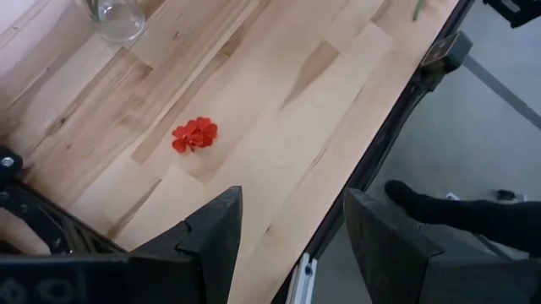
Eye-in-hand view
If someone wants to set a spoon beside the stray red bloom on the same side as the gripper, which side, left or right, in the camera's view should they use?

right

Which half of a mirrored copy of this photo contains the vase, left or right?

right

